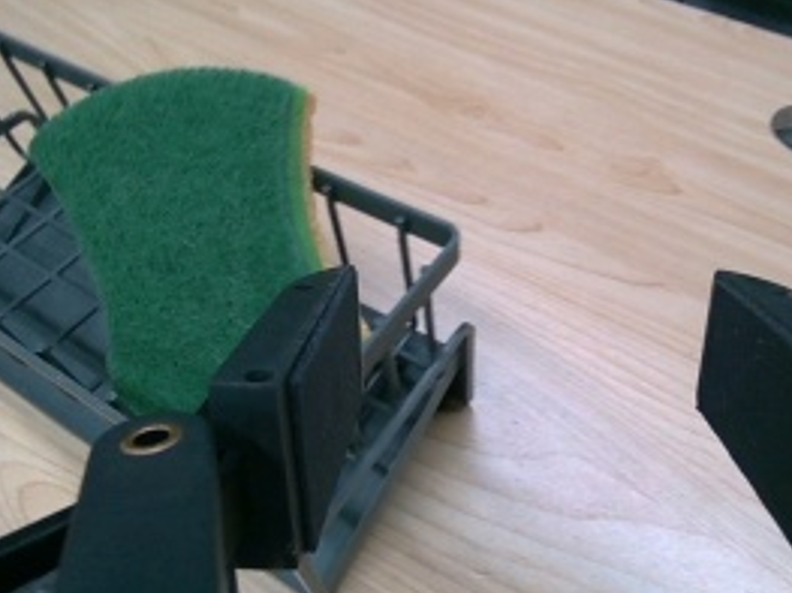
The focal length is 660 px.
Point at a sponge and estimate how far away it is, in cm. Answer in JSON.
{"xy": [170, 158], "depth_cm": 17.5}
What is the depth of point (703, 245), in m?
0.316
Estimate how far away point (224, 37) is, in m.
0.427
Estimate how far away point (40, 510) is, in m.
0.239
